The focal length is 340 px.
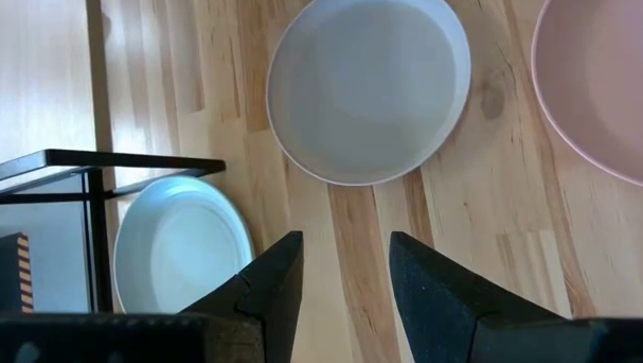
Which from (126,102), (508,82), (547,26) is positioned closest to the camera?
(547,26)

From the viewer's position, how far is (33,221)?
0.497m

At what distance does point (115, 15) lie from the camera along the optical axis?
0.470m

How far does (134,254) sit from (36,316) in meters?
0.423

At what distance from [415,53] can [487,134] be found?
0.311 ft

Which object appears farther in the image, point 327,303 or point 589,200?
point 327,303

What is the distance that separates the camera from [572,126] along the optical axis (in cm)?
24.2

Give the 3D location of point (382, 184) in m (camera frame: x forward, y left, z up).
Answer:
(0.311, -0.055, -0.002)

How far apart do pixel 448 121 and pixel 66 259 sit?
1.665ft

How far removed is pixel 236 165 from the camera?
0.375 meters

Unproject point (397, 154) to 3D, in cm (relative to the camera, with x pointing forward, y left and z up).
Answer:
(30.7, -6.8, 2.4)

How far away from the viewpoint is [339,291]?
0.321 meters

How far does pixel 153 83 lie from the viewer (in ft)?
1.423

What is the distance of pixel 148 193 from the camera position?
0.389 metres

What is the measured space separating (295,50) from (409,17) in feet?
0.379

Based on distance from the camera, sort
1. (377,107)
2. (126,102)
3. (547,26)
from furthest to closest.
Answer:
(126,102) > (377,107) > (547,26)

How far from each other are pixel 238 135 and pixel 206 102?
0.063m

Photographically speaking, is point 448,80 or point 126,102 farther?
point 126,102

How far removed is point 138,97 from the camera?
44.3 cm

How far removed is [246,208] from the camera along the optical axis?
0.367 meters

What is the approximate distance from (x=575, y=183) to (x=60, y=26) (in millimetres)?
417

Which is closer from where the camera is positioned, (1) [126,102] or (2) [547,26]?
(2) [547,26]

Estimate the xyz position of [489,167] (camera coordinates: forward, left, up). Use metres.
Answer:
(0.277, -0.136, 0.012)
